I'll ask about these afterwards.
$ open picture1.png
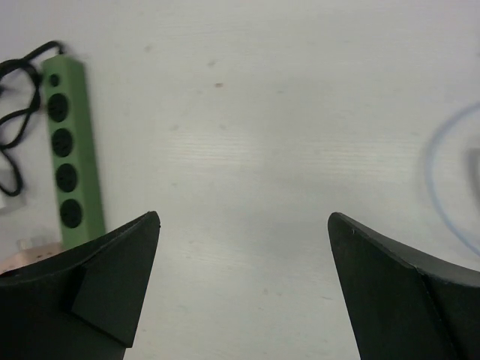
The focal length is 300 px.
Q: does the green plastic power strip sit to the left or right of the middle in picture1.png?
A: Left.
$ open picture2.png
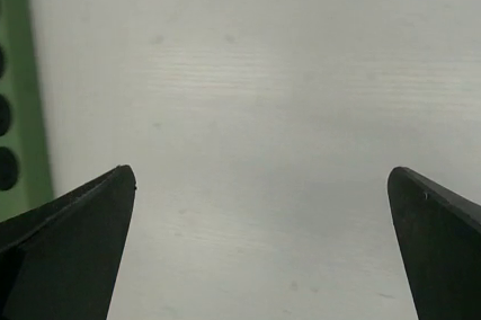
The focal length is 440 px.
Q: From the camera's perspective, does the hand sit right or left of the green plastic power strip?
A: Right.
